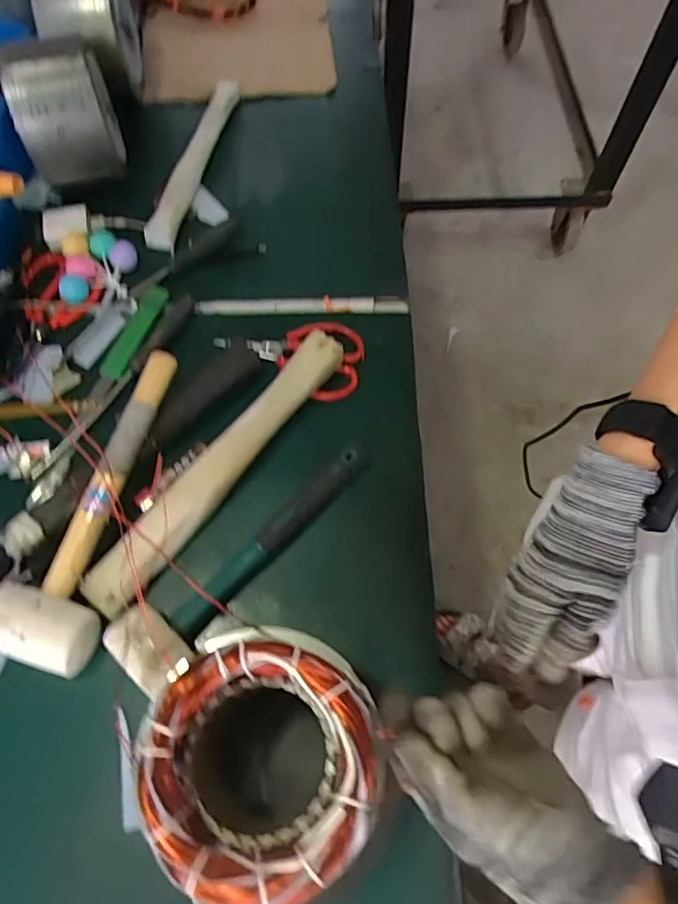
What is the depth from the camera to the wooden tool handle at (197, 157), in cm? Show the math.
Edges: (228, 80), (154, 250)
Real span across the view ≈ 23.4 cm
Span in pixels = √((228 - 154)² + (250 - 80)²) = 185 px
Focal length ≈ 570 px
Distance = focal length × real span / span in pixels = 570 × 23.4 / 185 = 72.1 cm
